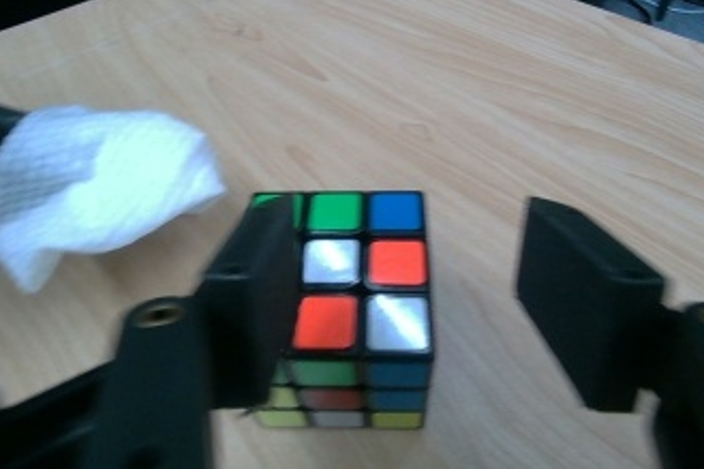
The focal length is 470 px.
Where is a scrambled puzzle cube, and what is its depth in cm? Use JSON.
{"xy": [356, 365], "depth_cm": 9.8}
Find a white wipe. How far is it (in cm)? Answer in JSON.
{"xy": [97, 174], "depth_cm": 14.8}
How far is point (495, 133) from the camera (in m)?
0.248
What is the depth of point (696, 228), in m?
0.201
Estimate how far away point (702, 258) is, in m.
0.191
